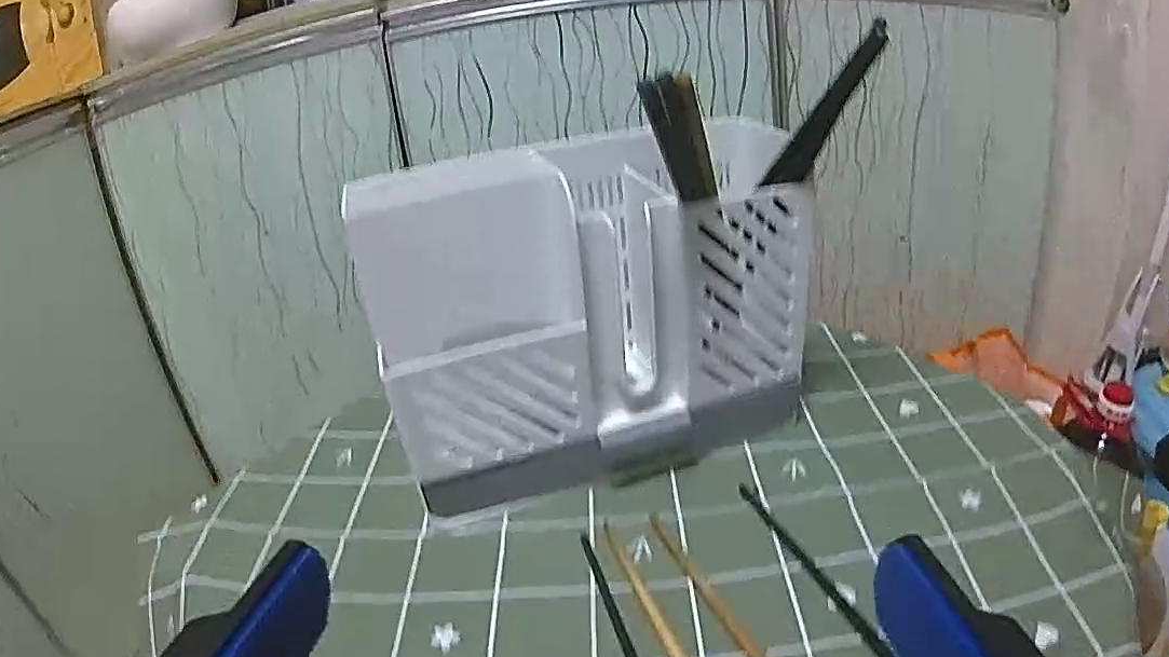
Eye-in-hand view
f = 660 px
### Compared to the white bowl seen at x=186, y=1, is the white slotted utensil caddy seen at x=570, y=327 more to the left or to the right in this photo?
right

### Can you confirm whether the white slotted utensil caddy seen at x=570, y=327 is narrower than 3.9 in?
nope

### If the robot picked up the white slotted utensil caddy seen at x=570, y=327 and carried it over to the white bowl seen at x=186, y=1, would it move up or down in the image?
up

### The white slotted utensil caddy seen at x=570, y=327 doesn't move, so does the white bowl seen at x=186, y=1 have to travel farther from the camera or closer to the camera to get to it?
closer

